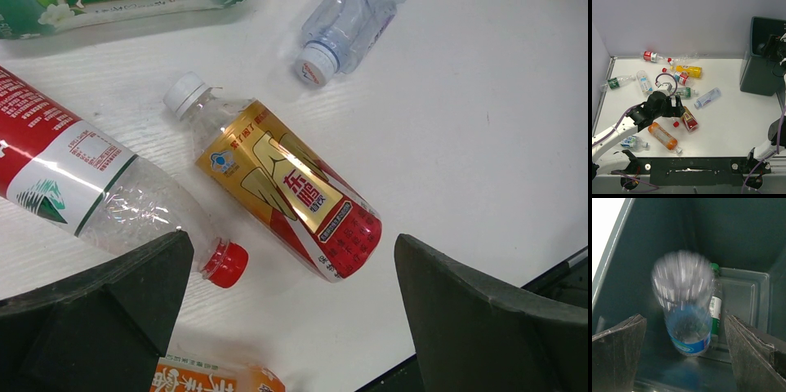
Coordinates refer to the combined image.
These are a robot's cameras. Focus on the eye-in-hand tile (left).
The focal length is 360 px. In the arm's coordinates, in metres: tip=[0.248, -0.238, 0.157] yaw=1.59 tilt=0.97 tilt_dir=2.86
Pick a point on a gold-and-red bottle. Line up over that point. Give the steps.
Gold-and-red bottle: at (290, 193)
Going straight down, the gripper lands at: (224, 223)
Gap right in the picture ≈ 0.032 m
Gap up in the picture ≈ 0.023 m
Picture right, in the arm's axes = (cos(yaw), sin(yaw)) = (cos(1.59), sin(1.59)) = (-0.019, 1.000)
Picture up, in the arm's axes = (-sin(yaw), cos(yaw)) = (-1.000, -0.019)
Move = gap right × picture right + gap up × picture up = 0.032 × (-0.019, 1.000) + 0.023 × (-1.000, -0.019) = (-0.024, 0.032) m
New position = tip + move = (0.248, -0.238) + (-0.024, 0.032) = (0.224, -0.206) m
Length of the move = √((-0.024)² + 0.032²) = 0.040 m
Lined up before moving (within 0.02 m)? 0.040 ≥ 0.02, so no
